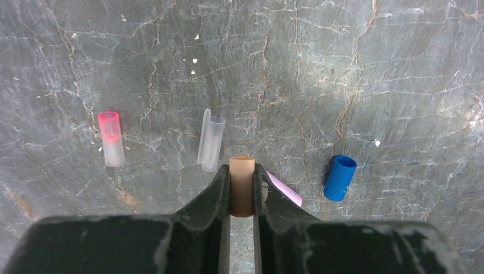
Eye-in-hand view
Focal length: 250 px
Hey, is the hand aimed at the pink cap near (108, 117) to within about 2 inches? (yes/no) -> no
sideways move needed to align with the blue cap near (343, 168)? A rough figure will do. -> 7 centimetres to the right
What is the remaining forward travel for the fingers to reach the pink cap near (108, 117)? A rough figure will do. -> 3 centimetres
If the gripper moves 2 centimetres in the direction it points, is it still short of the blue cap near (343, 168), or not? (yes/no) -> no
